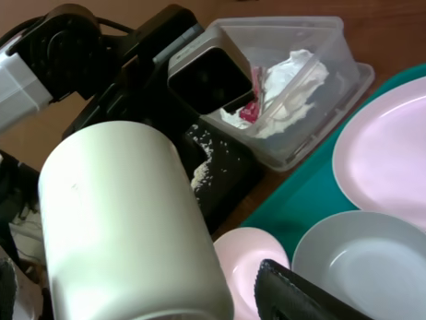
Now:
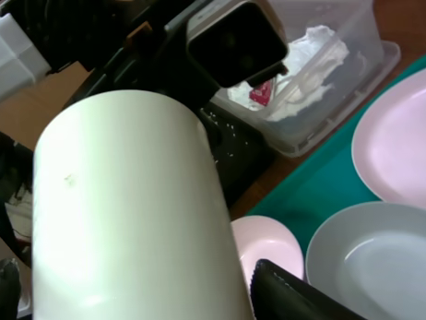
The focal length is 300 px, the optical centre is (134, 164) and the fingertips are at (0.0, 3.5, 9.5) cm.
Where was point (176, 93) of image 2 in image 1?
[160, 121]
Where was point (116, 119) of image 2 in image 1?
[109, 144]
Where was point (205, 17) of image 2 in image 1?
[182, 57]
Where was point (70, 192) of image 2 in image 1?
[75, 196]
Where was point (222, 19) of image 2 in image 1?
[196, 60]
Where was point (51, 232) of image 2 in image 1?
[59, 230]
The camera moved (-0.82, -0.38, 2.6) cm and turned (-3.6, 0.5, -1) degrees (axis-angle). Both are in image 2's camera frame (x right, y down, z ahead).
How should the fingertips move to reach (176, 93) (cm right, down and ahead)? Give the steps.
Same point in image 1: (160, 121)
Lens distortion: small
Without the rotation = (160, 121) rotated by (3.6, -0.5, 1) degrees = (159, 102)
Shift in x = 159 - 176 = -17 px
Pixels from centre = 159 - 134 = 25 px
Depth = (focal length * move right - pixels from centre * move ahead) / shift = (300 * (-0.82) - 25 * 2.6) / (-17) = (-246 - 65) / (-17) = -311 / (-17) = 18.3 cm
Right of the camera = (x - centre x) * depth / focal length = (176 - 134) * 18.3 / 300 = 2.6 cm
Down from the camera = (y - centre y) * depth / focal length = (93 - 164) * 18.3 / 300 = -4.3 cm
From the fingertips = (right, down, depth) - fingertips = (2.6, -4.3, 18.3) - (0.0, 3.5, 9.5) = (2.6, -7.8, 8.8) cm
If I closed now, would that point be between the fingertips? no
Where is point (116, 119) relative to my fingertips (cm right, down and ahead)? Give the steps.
Same point in image 1: (109, 144)
Lens distortion: small
Without the rotation = (109, 144) rotated by (3.6, -0.5, 1) degrees = (107, 124)
Shift in x = 107 - 116 = -9 px, too small to triangulate
Depth by eye ≈ 9.2 cm
Right of the camera = (x - centre x) * depth / focal length = (116 - 134) * 9.2 / 300 = -0.6 cm
Down from the camera = (y - centre y) * depth / focal length = (119 - 164) * 9.2 / 300 = -1.4 cm
From the fingertips = (right, down, depth) - fingertips = (-0.6, -1.4, 9.2) - (0.0, 3.5, 9.5) = (-0.6, -4.9, -0.3) cm
If I closed now, would that point be between the fingertips? no
